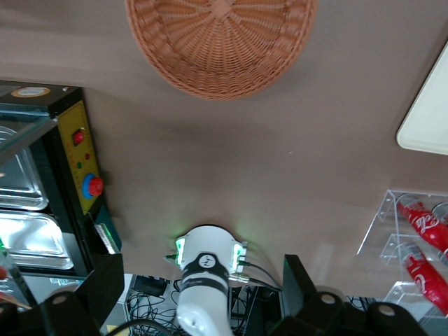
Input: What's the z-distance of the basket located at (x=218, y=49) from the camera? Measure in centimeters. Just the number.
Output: 48.1
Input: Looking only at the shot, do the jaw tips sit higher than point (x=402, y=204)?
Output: no
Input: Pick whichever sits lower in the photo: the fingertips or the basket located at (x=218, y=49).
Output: the fingertips
